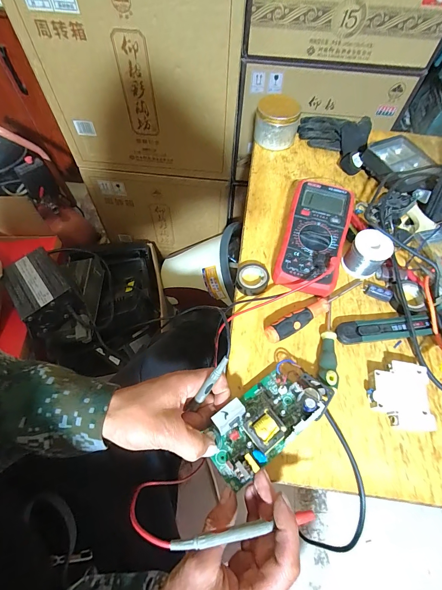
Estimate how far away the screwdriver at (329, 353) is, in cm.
38.0
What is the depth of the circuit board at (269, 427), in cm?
31.8
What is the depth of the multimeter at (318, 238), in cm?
44.1
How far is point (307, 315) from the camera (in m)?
0.39
